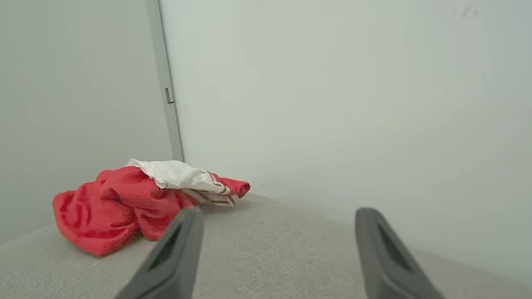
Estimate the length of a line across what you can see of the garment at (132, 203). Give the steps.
True size: about 14.9 cm
Edge pixels: (57, 227), (182, 189)
Size in pixels = sqrt((182 - 57)^2 + (227 - 189)^2) = 131 px
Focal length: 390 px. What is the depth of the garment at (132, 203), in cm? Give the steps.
Depth = focal length * true size / size in pixels = 390 * 14.9 / 131 = 44.4 cm
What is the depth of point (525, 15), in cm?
43.5
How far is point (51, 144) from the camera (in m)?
0.763
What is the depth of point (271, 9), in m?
0.669
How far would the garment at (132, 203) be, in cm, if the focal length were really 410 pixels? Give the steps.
Depth = focal length * true size / size in pixels = 410 * 14.9 / 131 = 46.6 cm
